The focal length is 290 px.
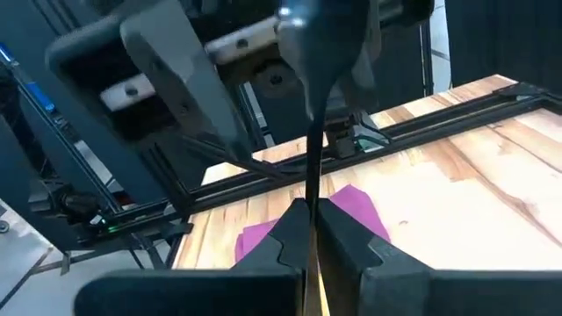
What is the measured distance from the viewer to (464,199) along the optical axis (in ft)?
1.352

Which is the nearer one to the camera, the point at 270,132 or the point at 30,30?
the point at 30,30

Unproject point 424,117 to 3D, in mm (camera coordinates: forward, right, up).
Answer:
(594, 300, 90)

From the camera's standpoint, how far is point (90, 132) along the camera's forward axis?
1.217 meters

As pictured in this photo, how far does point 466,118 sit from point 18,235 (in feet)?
10.959

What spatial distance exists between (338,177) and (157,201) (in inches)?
16.40

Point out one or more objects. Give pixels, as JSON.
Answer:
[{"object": "thin utensil", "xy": [313, 132]}]

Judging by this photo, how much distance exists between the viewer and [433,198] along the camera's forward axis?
1.422ft

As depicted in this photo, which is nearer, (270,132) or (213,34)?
(213,34)

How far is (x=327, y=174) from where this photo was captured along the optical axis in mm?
574

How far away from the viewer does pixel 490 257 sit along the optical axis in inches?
13.08

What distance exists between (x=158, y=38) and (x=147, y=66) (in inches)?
0.60

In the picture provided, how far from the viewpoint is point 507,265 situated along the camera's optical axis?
1.046 ft

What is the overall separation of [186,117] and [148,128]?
0.032 metres

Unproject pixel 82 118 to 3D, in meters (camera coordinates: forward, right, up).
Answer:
(1.183, -0.833, 0.172)

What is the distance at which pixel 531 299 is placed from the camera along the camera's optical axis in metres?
0.035

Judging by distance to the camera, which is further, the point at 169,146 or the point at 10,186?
the point at 10,186

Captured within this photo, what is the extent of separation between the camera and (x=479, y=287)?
0.034m
